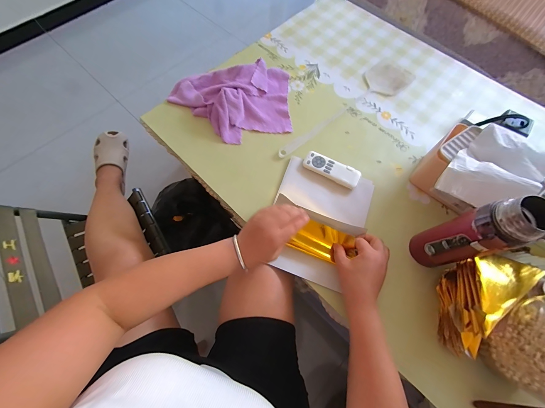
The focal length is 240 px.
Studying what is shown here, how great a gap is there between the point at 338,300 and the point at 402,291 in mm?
151

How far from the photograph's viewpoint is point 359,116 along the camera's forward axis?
60.1cm

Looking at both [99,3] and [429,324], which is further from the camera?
[99,3]

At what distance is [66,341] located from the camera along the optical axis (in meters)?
0.25

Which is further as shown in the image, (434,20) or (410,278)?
(434,20)

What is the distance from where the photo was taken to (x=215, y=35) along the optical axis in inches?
58.15

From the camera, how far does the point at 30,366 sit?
0.719 ft

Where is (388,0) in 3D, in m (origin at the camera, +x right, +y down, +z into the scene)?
(0.517, -0.913, 1.051)

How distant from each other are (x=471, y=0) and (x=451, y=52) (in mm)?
168

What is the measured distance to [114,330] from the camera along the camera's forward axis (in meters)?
0.32

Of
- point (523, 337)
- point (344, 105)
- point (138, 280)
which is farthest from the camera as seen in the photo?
point (344, 105)

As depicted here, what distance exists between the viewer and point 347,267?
0.40 metres

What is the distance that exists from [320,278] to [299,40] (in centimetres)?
69.6

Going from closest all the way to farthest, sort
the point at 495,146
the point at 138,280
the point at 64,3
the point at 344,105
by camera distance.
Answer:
the point at 138,280 → the point at 495,146 → the point at 344,105 → the point at 64,3

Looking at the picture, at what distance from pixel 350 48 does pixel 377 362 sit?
0.78 meters

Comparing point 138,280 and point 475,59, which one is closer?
point 138,280

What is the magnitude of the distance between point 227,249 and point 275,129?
0.33m

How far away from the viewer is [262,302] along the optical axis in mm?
440

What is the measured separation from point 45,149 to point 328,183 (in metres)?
1.32

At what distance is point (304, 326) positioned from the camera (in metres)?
1.24

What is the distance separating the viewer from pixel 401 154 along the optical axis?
1.845 feet

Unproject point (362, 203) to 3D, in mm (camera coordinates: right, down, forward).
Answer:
(191, 0, 501)

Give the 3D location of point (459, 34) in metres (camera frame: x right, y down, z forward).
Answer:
(0.747, -0.681, 0.941)
